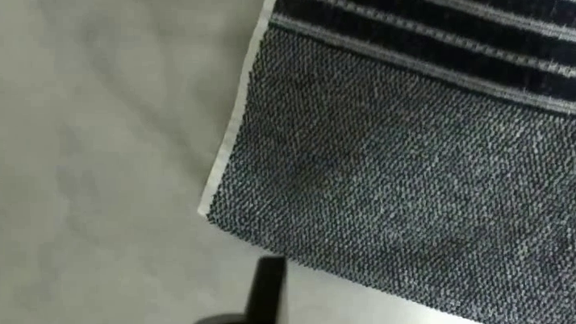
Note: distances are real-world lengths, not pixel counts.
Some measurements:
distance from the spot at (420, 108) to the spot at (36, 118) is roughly 9.9 inches
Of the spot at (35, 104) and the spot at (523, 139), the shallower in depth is the spot at (523, 139).
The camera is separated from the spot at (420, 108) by 13.6 inches.
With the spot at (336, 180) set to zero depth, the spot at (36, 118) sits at 2.3 inches.
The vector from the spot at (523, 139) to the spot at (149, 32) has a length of 9.5 inches.
